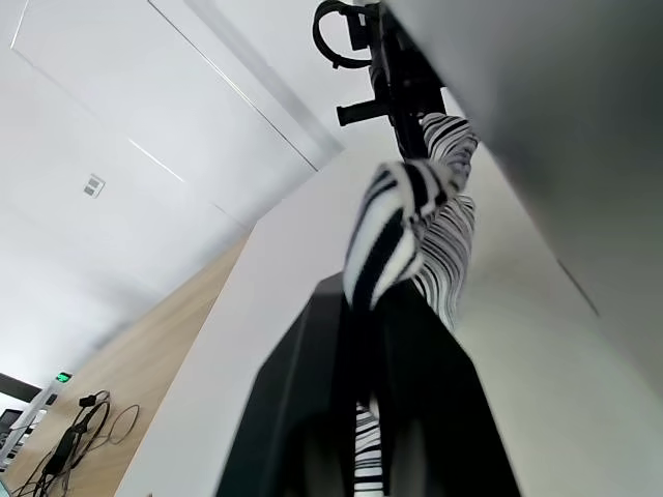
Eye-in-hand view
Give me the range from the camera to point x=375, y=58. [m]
~0.237 m
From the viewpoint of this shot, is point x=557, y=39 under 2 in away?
nope
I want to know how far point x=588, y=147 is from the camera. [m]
~0.089 m
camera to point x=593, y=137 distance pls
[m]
~0.085 m
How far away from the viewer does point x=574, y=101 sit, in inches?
~3.3 in
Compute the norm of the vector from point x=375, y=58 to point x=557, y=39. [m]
~0.193 m
